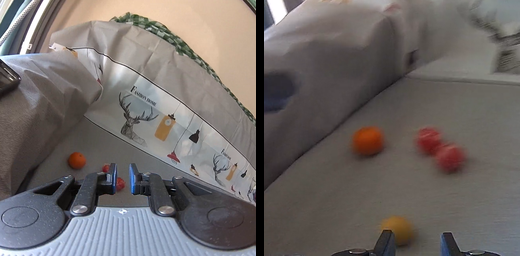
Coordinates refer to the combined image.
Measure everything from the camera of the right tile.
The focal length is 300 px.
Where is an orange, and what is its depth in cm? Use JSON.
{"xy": [368, 139], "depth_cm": 37.2}
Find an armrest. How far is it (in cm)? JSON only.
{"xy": [309, 73], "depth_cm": 35.5}
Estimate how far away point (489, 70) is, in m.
0.516
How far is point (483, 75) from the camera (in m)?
0.505
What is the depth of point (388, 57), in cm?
47.8
